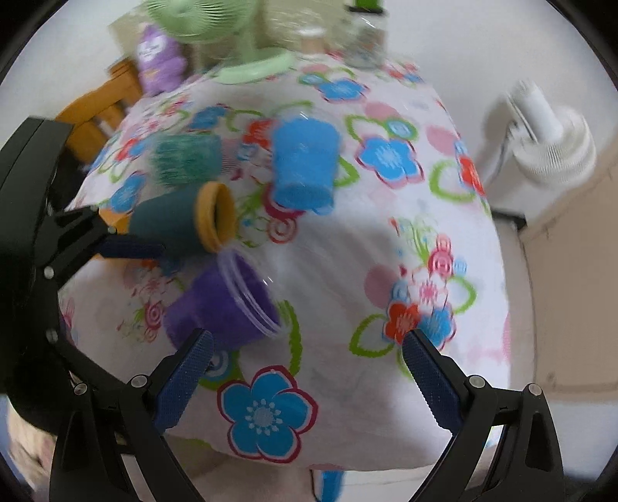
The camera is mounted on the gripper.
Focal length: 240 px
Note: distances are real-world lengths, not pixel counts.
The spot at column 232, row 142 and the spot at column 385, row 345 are 299 mm apart.
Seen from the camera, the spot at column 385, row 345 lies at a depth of 180 mm.
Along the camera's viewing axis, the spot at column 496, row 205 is 875 mm out.
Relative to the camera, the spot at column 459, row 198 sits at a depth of 221 mm.
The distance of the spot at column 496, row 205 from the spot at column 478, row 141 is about 502 mm.
